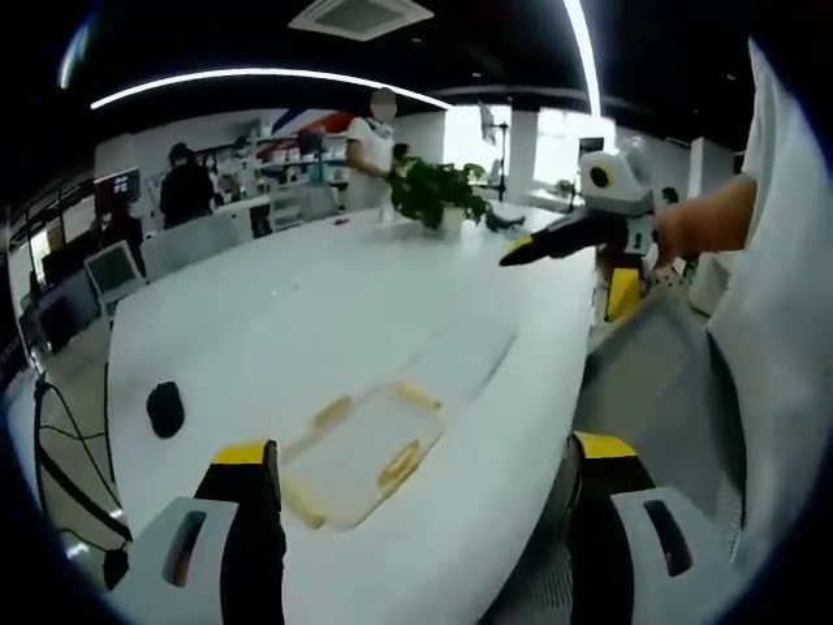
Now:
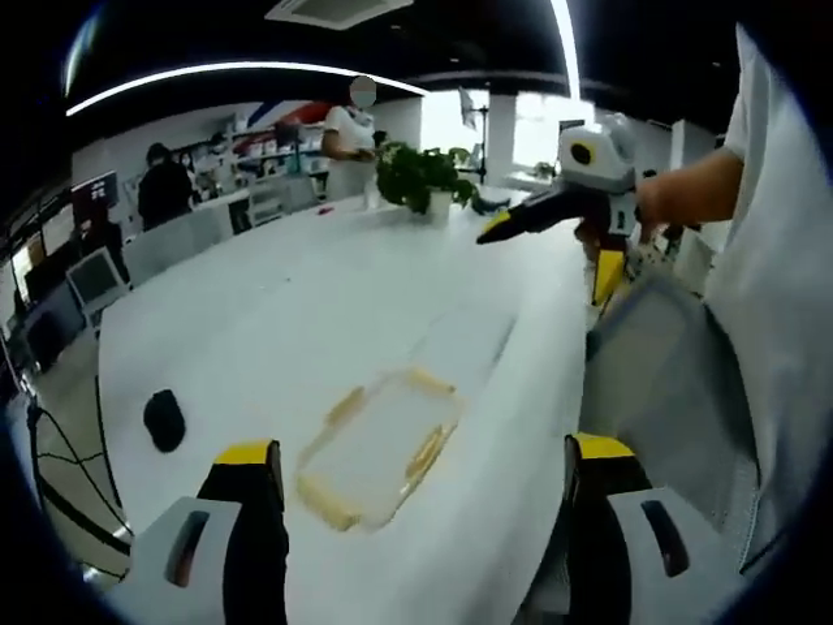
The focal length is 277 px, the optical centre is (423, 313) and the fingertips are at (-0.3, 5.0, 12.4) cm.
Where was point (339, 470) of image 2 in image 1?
[318, 472]
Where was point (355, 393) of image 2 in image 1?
[342, 402]
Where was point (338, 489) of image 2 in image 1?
[315, 491]
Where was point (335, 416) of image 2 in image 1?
[320, 421]
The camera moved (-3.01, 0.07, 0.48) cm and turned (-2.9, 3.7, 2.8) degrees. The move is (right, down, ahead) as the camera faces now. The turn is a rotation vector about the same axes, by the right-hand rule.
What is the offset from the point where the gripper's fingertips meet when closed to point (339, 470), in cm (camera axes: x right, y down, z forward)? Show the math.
In image 1: (318, 472)
Lens distortion: too large to triangulate
Depth ≈ 22.8 cm
Right of the camera ≈ -8.2 cm
Down from the camera ≈ 15.2 cm
Offset = (right, down, depth) − fingertips = (-8.2, 15.2, 22.8) − (-0.3, 5.0, 12.4) = (-7.9, 10.2, 10.4) cm
Between the fingers? no
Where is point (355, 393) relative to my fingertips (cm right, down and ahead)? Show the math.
In image 1: (342, 402)
Lens distortion: too large to triangulate
Depth ≈ 27.8 cm
Right of the camera ≈ -7.1 cm
Down from the camera ≈ 8.5 cm
Offset = (right, down, depth) − fingertips = (-7.1, 8.5, 27.8) − (-0.3, 5.0, 12.4) = (-6.8, 3.5, 15.4) cm
Between the fingers? no
